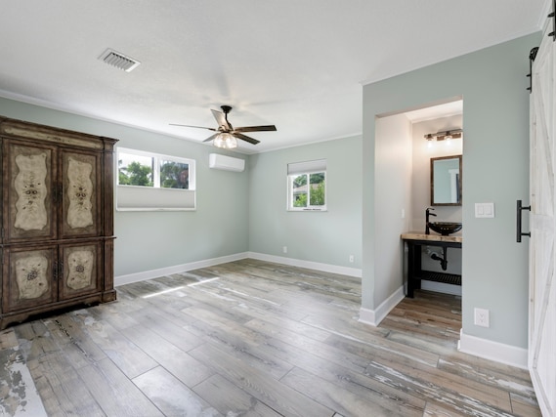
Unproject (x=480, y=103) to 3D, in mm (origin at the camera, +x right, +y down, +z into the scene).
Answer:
(1706, -890, 2169)

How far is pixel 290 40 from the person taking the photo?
2.11 meters

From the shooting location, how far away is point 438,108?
134 inches

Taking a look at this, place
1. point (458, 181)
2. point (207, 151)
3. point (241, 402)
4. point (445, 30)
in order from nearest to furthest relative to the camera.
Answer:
point (241, 402), point (445, 30), point (458, 181), point (207, 151)

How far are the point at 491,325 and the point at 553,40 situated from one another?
6.64 feet

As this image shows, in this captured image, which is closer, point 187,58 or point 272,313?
point 187,58

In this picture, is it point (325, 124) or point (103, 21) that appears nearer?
point (103, 21)

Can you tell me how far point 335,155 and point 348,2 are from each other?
3279 millimetres

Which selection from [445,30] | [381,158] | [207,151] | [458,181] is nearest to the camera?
[445,30]

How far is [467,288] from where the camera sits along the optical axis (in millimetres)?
2212

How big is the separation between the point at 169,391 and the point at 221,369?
1.25ft

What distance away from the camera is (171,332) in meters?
2.58

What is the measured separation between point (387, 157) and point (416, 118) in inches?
50.8

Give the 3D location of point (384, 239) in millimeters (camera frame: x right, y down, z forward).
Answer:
(1216, 356, 2945)

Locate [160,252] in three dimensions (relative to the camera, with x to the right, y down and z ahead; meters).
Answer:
(-2.07, 0.78, 4.60)

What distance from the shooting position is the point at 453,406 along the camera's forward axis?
5.29 feet

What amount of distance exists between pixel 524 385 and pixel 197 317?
2.84 metres

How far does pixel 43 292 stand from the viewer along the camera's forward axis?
9.52 ft

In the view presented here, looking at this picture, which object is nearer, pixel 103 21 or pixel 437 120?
pixel 103 21

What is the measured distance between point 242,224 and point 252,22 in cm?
466

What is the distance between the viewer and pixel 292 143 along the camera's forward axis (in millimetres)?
5314

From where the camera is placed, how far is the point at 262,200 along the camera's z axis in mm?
6055

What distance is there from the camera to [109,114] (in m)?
3.76
